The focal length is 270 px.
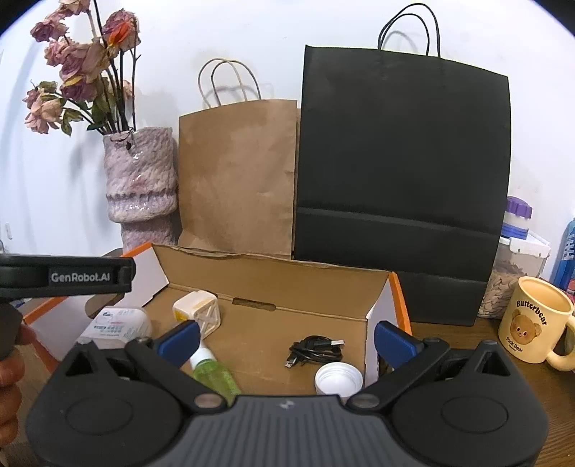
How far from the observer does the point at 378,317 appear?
26.3 centimetres

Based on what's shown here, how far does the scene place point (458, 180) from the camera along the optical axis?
24.1 centimetres

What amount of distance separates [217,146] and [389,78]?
0.250 m

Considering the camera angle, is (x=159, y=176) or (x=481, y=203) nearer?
(x=481, y=203)

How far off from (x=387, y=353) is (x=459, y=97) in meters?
0.278

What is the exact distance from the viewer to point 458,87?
202mm

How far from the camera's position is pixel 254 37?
32.0 centimetres

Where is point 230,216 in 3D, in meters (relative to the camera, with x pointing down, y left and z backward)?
(-0.061, 0.082, -0.370)

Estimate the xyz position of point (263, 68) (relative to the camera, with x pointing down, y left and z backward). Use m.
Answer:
(-0.301, 0.040, -0.342)

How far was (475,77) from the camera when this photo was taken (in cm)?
18.8

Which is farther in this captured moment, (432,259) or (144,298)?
(144,298)

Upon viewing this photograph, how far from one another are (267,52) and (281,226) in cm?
28.6

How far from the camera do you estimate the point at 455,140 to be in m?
0.227

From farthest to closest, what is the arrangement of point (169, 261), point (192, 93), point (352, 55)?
point (192, 93) → point (169, 261) → point (352, 55)

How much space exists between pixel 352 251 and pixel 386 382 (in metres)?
0.249

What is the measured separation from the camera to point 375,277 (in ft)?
0.932

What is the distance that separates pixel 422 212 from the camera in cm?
26.7

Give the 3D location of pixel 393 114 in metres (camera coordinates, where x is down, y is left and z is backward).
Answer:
(-0.155, -0.112, -0.239)

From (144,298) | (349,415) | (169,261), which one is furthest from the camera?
(169,261)

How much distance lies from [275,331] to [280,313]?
35 millimetres

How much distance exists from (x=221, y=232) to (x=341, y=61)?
0.282 meters

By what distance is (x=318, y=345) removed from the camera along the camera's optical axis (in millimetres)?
250

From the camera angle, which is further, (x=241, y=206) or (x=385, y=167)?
(x=241, y=206)
